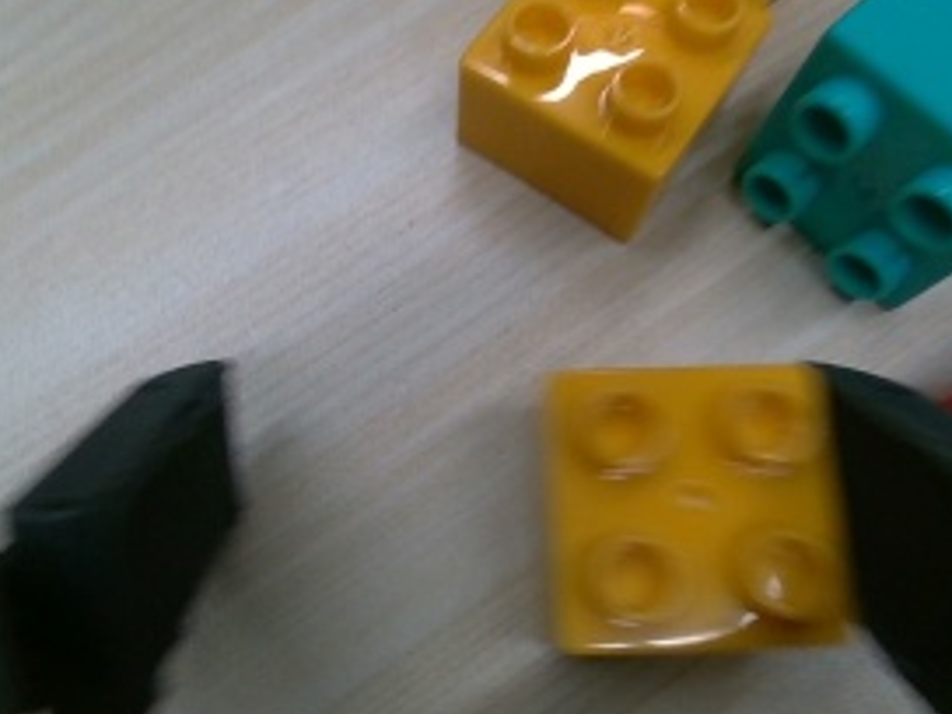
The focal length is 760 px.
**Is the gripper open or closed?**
Open

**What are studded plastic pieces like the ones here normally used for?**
Building toy models

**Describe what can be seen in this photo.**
Two yellow-orange studded plastic bricks and a teal one rest on a pale, wood-grained surface. Dark gripper fingers show at the lower left and right, and a small bit of something red is visible at the right edge.

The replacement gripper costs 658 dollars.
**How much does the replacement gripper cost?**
The replacement gripper costs 658 dollars.

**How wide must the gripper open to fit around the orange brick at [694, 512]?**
3.0 centimetres wide.

